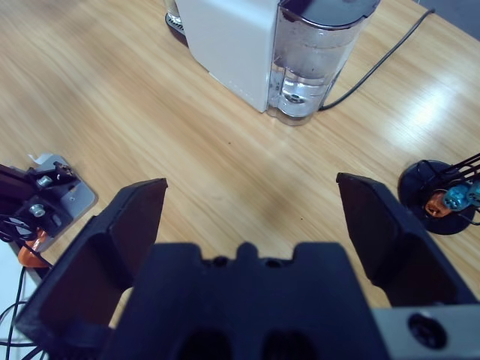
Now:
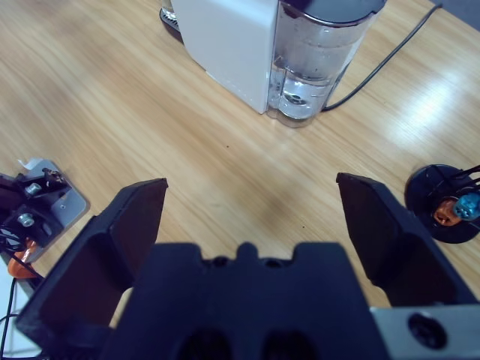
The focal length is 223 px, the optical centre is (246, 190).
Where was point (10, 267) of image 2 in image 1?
[20, 256]
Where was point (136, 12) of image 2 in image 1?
[143, 16]
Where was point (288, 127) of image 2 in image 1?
[287, 125]
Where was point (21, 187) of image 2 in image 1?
[33, 179]
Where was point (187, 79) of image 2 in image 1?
[191, 79]
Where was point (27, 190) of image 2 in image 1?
[38, 182]
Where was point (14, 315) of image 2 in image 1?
[23, 302]
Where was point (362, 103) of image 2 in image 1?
[358, 102]
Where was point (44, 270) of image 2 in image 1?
[53, 259]
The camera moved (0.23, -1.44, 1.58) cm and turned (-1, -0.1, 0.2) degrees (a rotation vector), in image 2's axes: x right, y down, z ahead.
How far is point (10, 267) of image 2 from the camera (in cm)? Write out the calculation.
In image 1: (20, 256)
Lens distortion: too large to triangulate
Depth ≈ 26.8 cm
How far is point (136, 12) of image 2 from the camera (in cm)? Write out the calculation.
In image 1: (143, 16)
Lens distortion: small
Without the rotation = (143, 16) rotated by (1, 0.1, -0.2) degrees = (141, 10)
Shift in x = 141 - 136 = 5 px, too small to triangulate
Depth ≈ 41.4 cm
